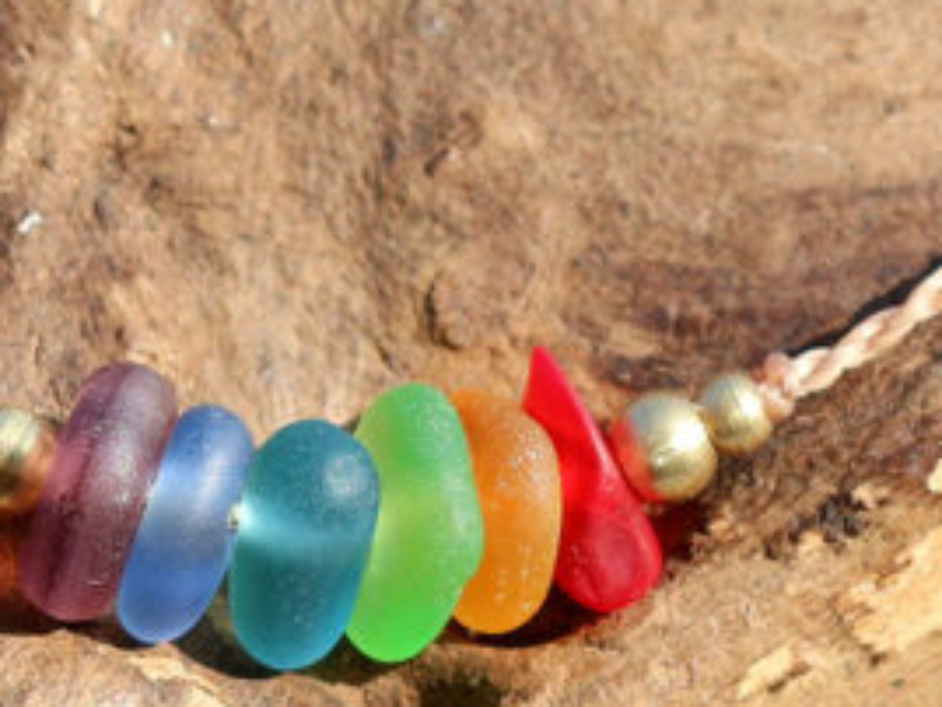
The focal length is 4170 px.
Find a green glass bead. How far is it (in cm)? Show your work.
Pixel: (414, 523)
Endpoints: (397, 663), (425, 386)
Size in pixels = √((425 − 397)² + (663 − 386)²) = 278 px
Actual size ≈ 1.1 cm
Distance from the camera = focal length × actual size / size in pixels = 4170 × 1.1 / 278 = 16.5 cm
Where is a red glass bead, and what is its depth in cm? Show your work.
Pixel: (590, 498)
Endpoints: (541, 348), (625, 603)
Size in pixels = √((625 − 541)² + (603 − 348)²) = 268 px
Actual size ≈ 1.0 cm
Distance from the camera = focal length × actual size / size in pixels = 4170 × 1.0 / 268 = 15.6 cm
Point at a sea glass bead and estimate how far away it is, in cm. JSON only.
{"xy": [96, 491], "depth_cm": 15.5}
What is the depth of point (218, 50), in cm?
17.0
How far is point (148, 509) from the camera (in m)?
0.156
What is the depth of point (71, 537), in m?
0.155
